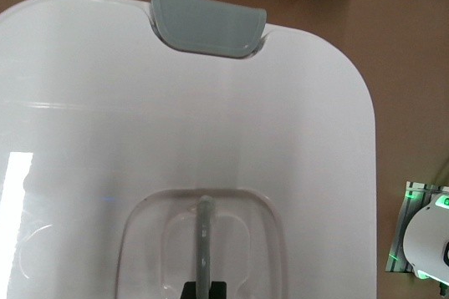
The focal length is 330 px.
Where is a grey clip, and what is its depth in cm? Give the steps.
Position in the image: (192, 24)
Edges: (154, 17), (260, 37)
Size in pixels = √((260 − 154)² + (37 − 17)²) = 108 px
Real size ≈ 6.2 cm
Distance = focal length × real size / size in pixels = 330 × 6.2 / 108 = 18.9 cm
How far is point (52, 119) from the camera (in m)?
0.177
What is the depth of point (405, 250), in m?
0.664
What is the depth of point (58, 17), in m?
0.165
